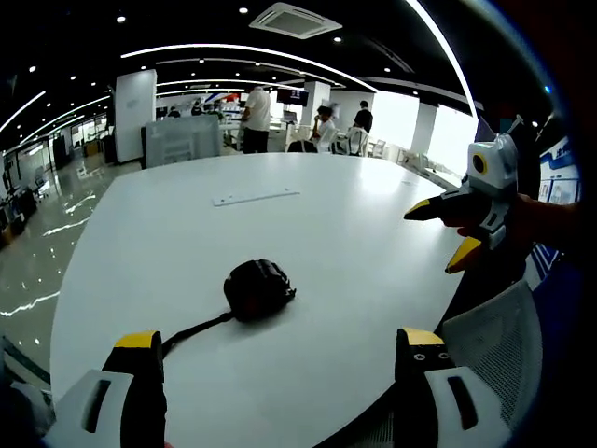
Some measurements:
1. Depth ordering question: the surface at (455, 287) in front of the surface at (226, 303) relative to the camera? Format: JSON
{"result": false}
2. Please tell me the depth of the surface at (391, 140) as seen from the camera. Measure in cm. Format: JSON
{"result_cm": 476.4}
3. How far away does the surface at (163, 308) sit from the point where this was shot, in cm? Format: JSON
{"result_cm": 25.3}
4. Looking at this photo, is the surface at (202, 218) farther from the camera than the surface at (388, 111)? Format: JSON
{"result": false}
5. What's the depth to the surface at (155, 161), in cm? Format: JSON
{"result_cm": 91.1}
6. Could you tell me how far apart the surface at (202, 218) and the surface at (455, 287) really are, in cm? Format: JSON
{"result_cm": 67.4}
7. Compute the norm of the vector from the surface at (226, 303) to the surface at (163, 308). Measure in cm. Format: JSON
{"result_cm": 10.5}
